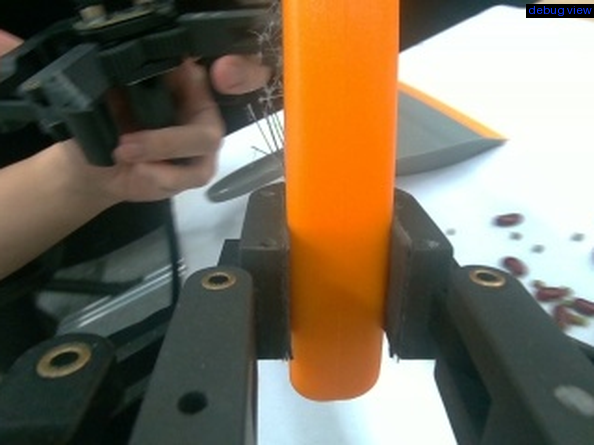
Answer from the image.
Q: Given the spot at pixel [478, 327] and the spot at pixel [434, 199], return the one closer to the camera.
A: the spot at pixel [478, 327]
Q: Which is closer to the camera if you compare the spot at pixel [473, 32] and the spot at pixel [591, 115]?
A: the spot at pixel [591, 115]
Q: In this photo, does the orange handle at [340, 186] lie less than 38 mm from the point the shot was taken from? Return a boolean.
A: false
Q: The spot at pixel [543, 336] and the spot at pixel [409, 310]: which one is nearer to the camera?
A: the spot at pixel [543, 336]
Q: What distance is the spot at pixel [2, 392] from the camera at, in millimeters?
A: 52 mm
